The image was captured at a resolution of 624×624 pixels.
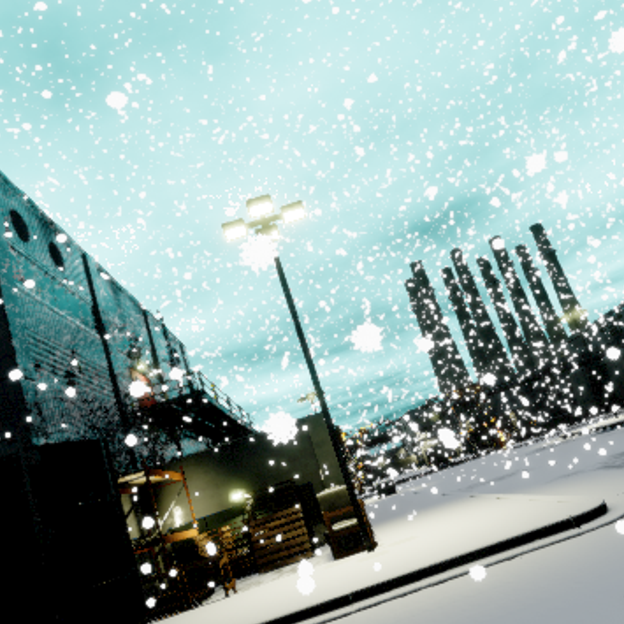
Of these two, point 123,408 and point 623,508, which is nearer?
point 623,508

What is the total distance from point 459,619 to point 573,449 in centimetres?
2746

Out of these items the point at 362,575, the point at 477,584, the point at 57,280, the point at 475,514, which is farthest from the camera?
the point at 57,280

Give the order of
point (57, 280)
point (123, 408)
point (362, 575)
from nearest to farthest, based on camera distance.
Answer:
point (362, 575) < point (57, 280) < point (123, 408)

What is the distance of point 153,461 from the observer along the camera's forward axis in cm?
2564

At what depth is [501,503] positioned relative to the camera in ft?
49.3

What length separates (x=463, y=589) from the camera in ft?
27.2

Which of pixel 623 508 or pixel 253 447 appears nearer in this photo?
pixel 623 508

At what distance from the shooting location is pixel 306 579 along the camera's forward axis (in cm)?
357

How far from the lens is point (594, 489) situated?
13.9 meters

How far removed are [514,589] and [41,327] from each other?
54.6 feet

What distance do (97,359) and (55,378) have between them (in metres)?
4.67

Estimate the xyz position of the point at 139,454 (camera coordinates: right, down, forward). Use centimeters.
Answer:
(-723, 614, 2338)

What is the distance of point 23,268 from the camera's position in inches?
765

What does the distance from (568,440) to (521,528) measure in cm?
3582

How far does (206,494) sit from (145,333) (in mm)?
12697

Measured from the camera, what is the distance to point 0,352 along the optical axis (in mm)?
15910

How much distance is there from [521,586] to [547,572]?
21.7 inches

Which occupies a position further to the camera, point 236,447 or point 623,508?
point 236,447

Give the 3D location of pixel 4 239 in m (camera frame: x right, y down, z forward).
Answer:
(-9.46, -2.07, 17.91)

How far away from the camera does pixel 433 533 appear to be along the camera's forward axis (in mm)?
13579

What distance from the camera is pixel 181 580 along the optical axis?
569 inches

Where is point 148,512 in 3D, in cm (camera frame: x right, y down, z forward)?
(-654, 815, 2202)
